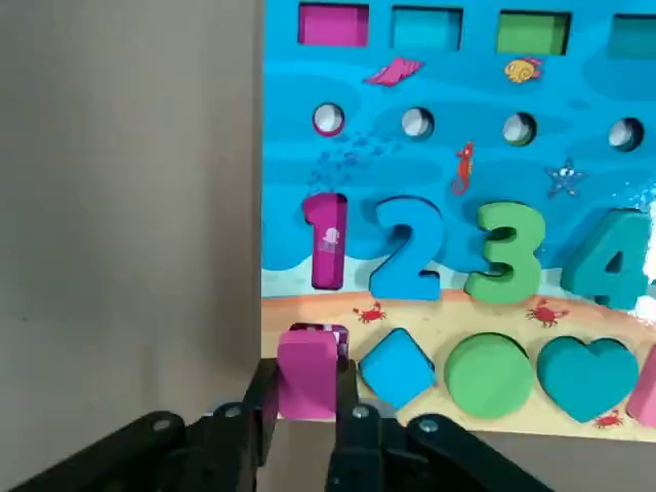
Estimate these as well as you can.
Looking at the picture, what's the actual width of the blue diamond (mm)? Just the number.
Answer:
28
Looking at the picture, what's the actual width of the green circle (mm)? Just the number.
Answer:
38
